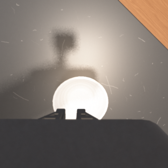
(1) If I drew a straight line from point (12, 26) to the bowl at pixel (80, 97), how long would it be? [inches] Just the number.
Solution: 6.6
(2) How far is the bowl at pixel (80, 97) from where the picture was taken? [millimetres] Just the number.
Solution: 231
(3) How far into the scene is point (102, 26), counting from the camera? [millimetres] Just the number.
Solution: 201
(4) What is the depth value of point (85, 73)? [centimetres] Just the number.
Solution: 22.3
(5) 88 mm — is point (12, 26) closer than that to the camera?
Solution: No.
